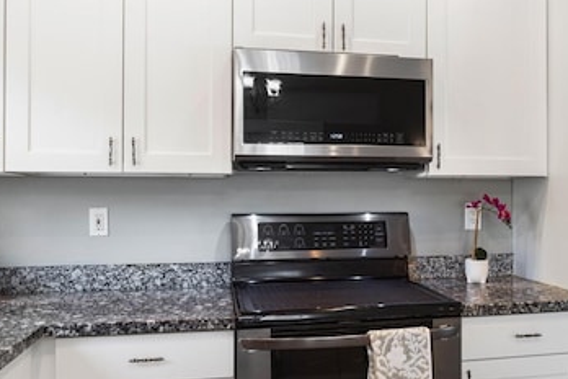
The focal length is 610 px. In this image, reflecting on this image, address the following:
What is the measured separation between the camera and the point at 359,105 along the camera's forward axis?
223cm

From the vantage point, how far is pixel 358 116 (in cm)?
223

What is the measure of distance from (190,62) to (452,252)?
1354mm

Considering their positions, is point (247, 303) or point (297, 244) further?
point (297, 244)

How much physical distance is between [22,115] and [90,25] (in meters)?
0.38

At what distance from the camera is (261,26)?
2.26 metres

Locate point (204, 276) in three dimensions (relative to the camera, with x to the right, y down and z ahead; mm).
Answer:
(-314, 355, 2480)

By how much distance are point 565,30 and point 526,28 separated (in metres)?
0.16

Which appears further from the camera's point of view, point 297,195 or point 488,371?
point 297,195

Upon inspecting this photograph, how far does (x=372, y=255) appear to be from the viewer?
2491mm

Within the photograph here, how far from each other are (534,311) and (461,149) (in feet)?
2.26

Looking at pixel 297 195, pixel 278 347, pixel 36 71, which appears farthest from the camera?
pixel 297 195

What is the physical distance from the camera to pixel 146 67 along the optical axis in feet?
7.23

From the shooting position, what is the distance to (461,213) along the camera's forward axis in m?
2.64

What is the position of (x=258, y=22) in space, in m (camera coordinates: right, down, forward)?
(-0.08, -0.60, 2.26)

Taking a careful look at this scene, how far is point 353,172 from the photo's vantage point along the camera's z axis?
2.54 metres

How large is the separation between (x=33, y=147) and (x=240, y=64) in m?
0.75

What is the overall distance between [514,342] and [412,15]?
1.28m

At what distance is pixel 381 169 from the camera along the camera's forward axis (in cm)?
232

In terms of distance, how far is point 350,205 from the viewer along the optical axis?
2.58 m

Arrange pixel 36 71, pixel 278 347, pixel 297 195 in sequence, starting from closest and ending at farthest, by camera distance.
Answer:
pixel 278 347 < pixel 36 71 < pixel 297 195

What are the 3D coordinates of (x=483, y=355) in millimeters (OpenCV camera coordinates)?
(687, 569, 1990)

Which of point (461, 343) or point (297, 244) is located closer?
point (461, 343)
